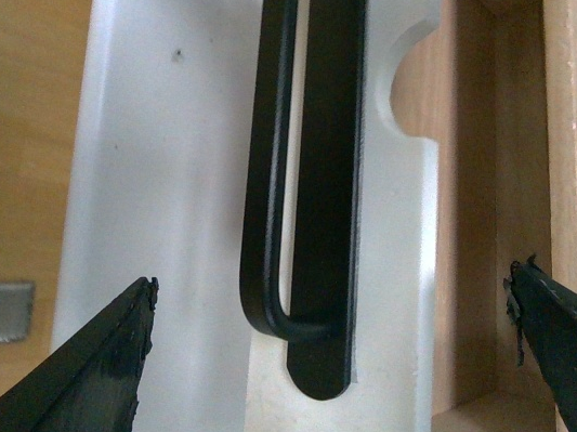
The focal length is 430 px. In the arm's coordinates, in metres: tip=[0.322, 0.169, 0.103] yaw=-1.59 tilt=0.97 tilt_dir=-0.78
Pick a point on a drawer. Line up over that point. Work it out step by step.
Drawer: pixel (169, 133)
Going straight down, the gripper lands at: (38, 247)
Error right in the image ≈ 0.078 m
Error up in the image ≈ 0.077 m
Image right, in the arm's axes = (cos(yaw), sin(yaw)) = (cos(-1.59), sin(-1.59)) = (-0.019, -1.000)
Image up, in the arm's axes = (-sin(yaw), cos(yaw)) = (1.000, -0.019)
Move = error right × image right + error up × image up = 0.078 × (-0.019, -1.000) + 0.077 × (1.000, -0.019) = (0.076, -0.079) m
Target = tip + move = (0.322, 0.169) + (0.076, -0.079) = (0.398, 0.090) m
Distance to move = √(0.076² + (-0.079)²) = 0.110 m
Lined up before moving (within 0.02 m)? 0.110 ≥ 0.02, so no
